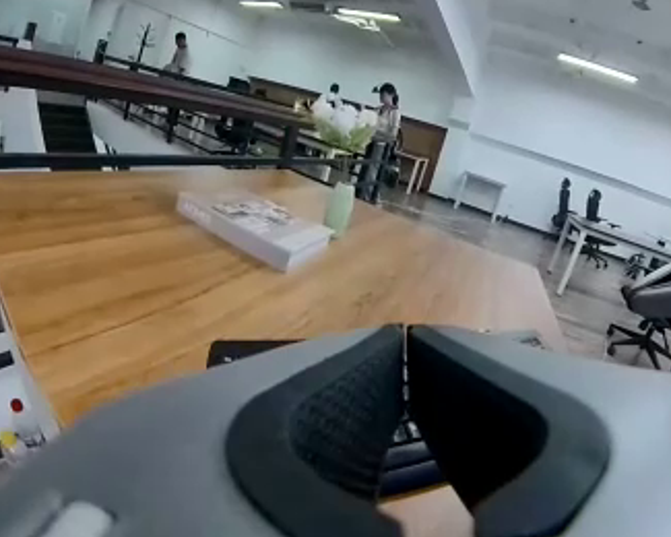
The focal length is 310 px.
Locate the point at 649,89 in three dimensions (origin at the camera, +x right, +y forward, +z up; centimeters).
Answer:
(510.6, 289.7, 262.8)

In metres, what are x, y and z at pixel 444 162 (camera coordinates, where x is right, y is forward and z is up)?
(1.937, 5.092, 1.861)

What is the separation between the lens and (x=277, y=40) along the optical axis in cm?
536.5

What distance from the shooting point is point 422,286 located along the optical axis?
617 mm

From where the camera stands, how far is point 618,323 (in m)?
2.22

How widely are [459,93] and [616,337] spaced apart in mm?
4582

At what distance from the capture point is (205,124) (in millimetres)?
3899

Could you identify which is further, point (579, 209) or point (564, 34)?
point (579, 209)

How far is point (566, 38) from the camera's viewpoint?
294.0 cm

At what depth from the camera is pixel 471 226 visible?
4.29 metres

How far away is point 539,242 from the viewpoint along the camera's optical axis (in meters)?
4.26

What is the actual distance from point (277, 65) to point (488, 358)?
6925mm

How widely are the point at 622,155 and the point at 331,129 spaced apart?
5.85 m

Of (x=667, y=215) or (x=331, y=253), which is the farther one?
(x=667, y=215)

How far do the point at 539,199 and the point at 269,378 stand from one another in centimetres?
577.6

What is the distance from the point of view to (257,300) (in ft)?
1.48

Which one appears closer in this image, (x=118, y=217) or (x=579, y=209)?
(x=118, y=217)
